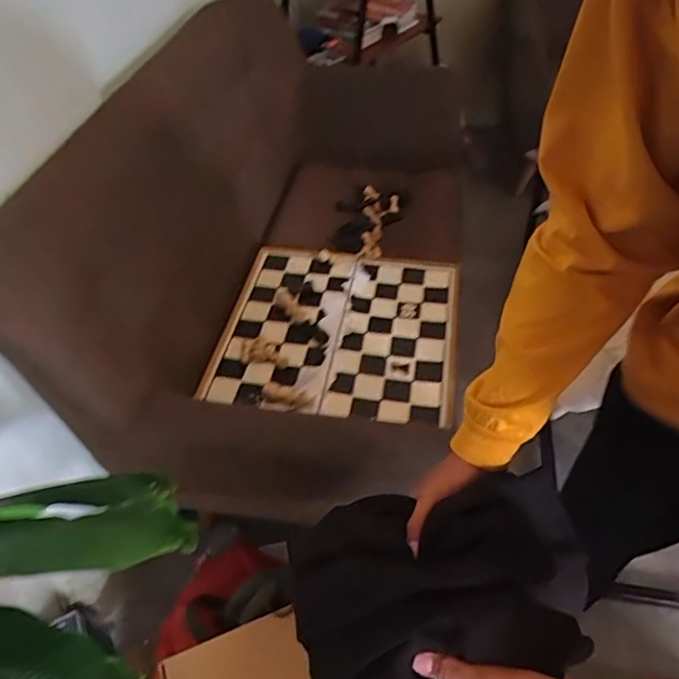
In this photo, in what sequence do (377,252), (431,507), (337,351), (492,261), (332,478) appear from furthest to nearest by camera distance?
1. (492,261)
2. (377,252)
3. (337,351)
4. (332,478)
5. (431,507)

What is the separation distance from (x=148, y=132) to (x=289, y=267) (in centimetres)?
41.8

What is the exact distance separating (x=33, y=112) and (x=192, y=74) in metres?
0.393

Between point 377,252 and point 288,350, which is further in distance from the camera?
point 377,252

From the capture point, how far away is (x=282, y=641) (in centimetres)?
89.5

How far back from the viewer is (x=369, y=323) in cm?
114.4

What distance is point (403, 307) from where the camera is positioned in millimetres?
1177

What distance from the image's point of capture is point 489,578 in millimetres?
450

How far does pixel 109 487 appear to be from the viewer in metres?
0.651

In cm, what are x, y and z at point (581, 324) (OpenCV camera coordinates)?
(20.6, -1.3, 45.7)

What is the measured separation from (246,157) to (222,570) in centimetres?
110.4

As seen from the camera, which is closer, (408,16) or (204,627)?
(204,627)

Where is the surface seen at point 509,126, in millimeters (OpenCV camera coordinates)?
(672, -839, 2106)

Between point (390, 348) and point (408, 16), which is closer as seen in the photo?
point (390, 348)

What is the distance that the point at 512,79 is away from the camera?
6.705 feet

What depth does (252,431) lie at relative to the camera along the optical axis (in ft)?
2.512

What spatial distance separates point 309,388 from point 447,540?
1.855 ft

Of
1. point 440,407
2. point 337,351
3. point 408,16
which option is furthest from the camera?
point 408,16

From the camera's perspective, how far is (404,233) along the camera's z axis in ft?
5.100

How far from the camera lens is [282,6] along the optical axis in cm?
176.4

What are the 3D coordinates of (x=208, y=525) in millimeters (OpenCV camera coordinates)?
(-310, 440, 1261)

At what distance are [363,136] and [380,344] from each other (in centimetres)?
94.4

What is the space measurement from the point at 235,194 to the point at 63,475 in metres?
0.879
